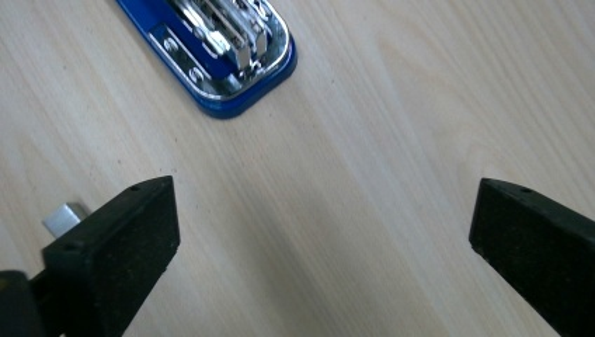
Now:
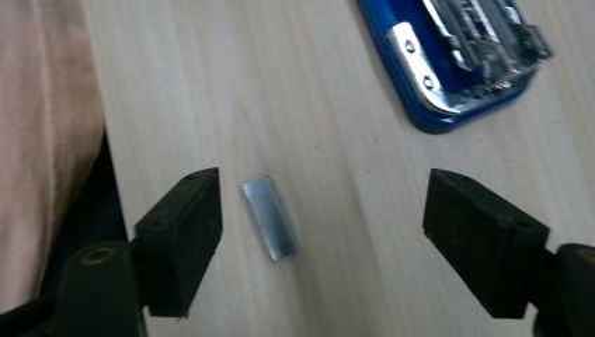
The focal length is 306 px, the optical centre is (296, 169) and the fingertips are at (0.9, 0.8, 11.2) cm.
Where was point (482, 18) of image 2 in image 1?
[214, 10]
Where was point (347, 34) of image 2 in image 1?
[123, 45]
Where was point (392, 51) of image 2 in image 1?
[162, 53]
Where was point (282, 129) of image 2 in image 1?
[78, 153]
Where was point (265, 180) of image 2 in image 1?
[65, 208]
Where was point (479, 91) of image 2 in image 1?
[238, 74]
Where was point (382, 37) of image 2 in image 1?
[150, 41]
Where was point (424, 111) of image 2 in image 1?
[206, 102]
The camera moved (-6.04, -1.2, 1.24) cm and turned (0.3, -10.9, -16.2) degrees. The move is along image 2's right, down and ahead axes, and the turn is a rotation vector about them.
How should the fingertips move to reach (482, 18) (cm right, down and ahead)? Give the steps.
Match in image 1: (214, 10)
Lens distortion: small
With the camera's turn undone = (214, 10) rotated by (-0.3, 10.9, 16.2) degrees = (319, 7)
Shift in x = 319 - 482 = -163 px
Pixels from centre = 319 - 296 = 23 px
Depth = (focal length * move right - pixels from centre * move ahead) / shift = (306 * (-6.04) - 23 * 1.24) / (-163) = (-1848.24 - 28.52) / (-163) = -1876.76 / (-163) = 11.5 cm
Right of the camera = (x - centre x) * depth / focal length = (482 - 296) * 11.5 / 306 = 7.0 cm
Down from the camera = (y - centre y) * depth / focal length = (18 - 169) * 11.5 / 306 = -5.7 cm
Offset = (right, down, depth) - fingertips = (7.0, -5.7, 11.5) - (0.9, 0.8, 11.2) = (6.1, -6.5, 0.3) cm
If I closed now, would that point be between the fingertips? no
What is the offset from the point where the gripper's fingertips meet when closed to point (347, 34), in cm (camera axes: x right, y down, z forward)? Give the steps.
Match in image 1: (123, 45)
Lens distortion: small
With the camera's turn undone = (123, 45) rotated by (-0.3, 10.9, 16.2) degrees = (230, 23)
Shift in x = 230 - 347 = -117 px
Pixels from centre = 230 - 296 = -66 px
Depth = (focal length * move right - pixels from centre * move ahead) / shift = (306 * (-6.04) - (-66) * 1.24) / (-117) = (-1848.24 - (-81.84)) / (-117) = -1766.4 / (-117) = 15.1 cm
Right of the camera = (x - centre x) * depth / focal length = (347 - 296) * 15.1 / 306 = 2.5 cm
Down from the camera = (y - centre y) * depth / focal length = (34 - 169) * 15.1 / 306 = -6.7 cm
Offset = (right, down, depth) - fingertips = (2.5, -6.7, 15.1) - (0.9, 0.8, 11.2) = (1.6, -7.5, 3.9) cm
If I closed now, would that point be between the fingertips? no
